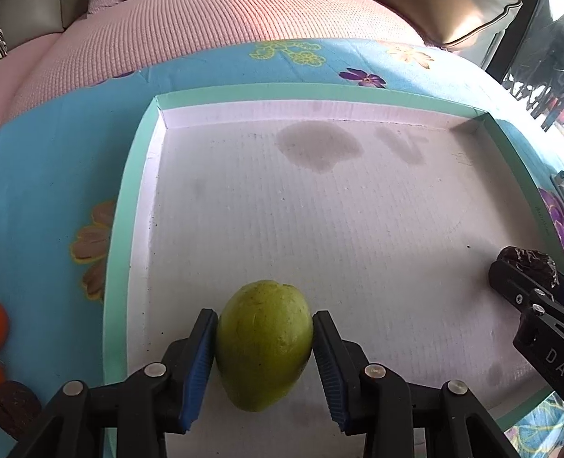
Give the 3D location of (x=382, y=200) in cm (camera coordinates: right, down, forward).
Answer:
(6.4, -1.8, 17.2)

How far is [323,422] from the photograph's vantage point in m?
0.110

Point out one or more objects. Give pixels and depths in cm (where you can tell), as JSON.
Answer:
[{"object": "blue flowered cloth", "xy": [16, 174]}, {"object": "green pear-shaped fruit", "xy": [264, 350], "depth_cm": 9.1}]

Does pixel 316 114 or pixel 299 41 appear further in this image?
pixel 299 41

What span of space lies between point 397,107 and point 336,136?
0.063 meters

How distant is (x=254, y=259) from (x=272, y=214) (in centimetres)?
2.9

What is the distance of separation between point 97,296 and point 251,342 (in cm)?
10.1

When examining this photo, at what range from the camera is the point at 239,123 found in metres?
0.195

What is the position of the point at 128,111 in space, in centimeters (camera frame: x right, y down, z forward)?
(-13.0, -10.3, 20.3)

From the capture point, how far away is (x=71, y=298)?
128 mm

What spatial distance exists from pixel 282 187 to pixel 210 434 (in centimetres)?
14.1

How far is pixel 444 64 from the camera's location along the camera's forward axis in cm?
30.7

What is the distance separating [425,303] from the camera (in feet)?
0.466

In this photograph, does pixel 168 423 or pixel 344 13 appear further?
pixel 344 13

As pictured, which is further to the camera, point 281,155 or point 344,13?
point 344,13

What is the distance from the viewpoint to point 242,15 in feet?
1.036

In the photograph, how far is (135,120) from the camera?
0.197 m

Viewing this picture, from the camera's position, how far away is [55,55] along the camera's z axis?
288 millimetres
